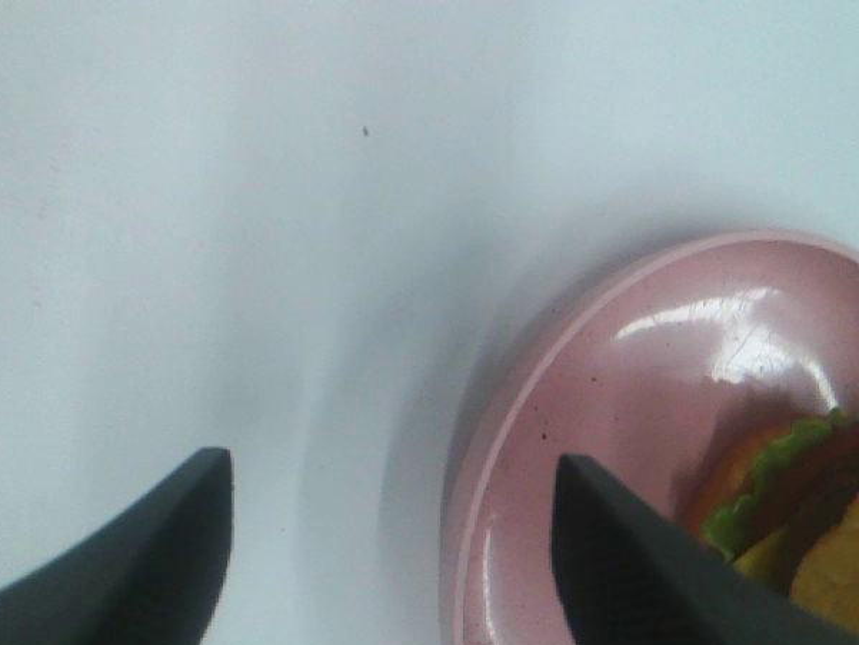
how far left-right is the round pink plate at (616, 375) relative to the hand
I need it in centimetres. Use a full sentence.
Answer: The lateral shift required before the jaws line up with the round pink plate at (616, 375) is 6.6 centimetres right.
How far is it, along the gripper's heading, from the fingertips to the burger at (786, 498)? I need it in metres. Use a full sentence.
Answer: The remaining forward travel before the fingers are even with the burger at (786, 498) is 0.074 metres.
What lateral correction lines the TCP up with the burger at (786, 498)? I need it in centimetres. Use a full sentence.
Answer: The lateral move that lines the hand up with the burger at (786, 498) is 11.4 centimetres right.
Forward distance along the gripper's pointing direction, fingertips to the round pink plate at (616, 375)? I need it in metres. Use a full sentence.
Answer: Along where the gripper points, the separation between its tips and the round pink plate at (616, 375) is 0.091 metres.
